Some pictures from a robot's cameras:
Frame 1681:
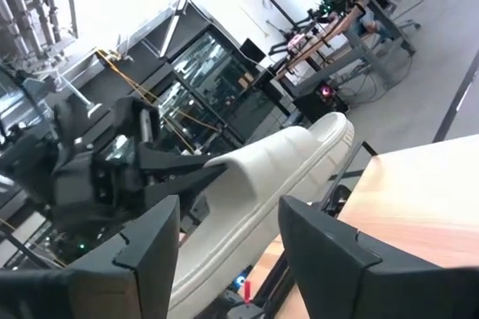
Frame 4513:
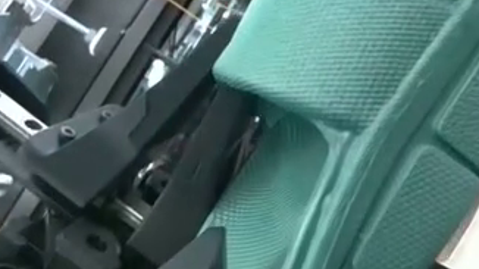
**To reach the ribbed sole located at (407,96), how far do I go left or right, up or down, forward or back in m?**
right 0.015m, up 0.038m, back 0.016m

